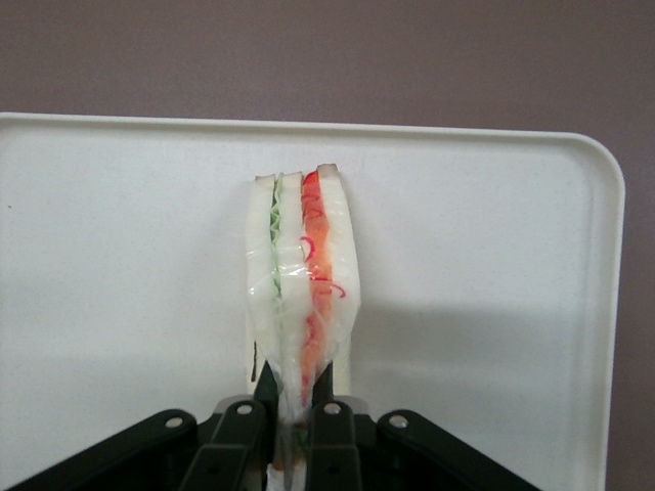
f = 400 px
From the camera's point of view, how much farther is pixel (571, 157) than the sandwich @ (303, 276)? 87 mm.
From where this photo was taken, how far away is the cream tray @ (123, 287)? 234 mm.
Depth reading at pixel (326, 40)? 229 mm.
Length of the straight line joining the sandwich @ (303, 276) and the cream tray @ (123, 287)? 146 mm.
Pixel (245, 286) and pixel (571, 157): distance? 206 mm.
